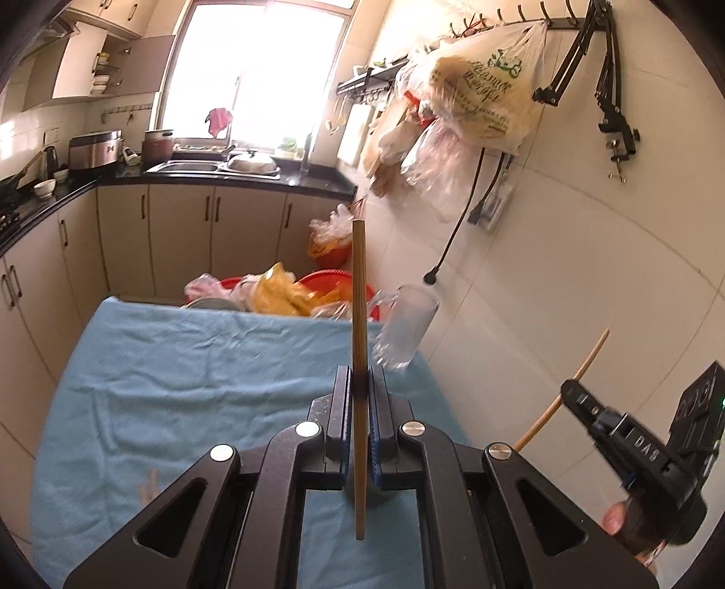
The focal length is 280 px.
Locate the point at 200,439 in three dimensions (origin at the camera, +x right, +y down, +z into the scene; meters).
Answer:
(-0.216, 0.187, 0.299)

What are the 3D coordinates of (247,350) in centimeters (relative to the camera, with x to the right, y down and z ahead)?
(-20.0, 8.6, 46.1)

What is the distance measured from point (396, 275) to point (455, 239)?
0.304m

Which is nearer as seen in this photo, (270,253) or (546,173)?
(546,173)

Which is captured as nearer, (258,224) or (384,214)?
(384,214)

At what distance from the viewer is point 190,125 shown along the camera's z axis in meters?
1.333

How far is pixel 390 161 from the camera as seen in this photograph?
83.6 cm

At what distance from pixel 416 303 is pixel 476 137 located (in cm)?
35.6

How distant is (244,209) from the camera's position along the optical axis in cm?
124.2

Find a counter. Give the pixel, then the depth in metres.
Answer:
(198, 179), 1.075 metres

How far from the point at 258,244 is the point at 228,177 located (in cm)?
39.4

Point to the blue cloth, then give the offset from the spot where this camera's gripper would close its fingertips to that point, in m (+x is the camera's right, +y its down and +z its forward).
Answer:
(190, 376), offset (-0.268, 0.084, 0.242)

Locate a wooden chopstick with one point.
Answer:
[359, 317]

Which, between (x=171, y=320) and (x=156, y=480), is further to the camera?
(x=171, y=320)

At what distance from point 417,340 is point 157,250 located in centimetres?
142.0

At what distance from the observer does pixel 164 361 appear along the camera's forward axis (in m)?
0.373

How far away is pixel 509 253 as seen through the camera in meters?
0.506

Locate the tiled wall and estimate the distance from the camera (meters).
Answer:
(567, 254), 0.380 meters

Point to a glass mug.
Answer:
[406,329]

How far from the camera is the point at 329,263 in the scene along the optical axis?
4.300 feet

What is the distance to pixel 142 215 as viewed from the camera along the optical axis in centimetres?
105.5

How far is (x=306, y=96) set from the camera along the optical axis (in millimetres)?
1454
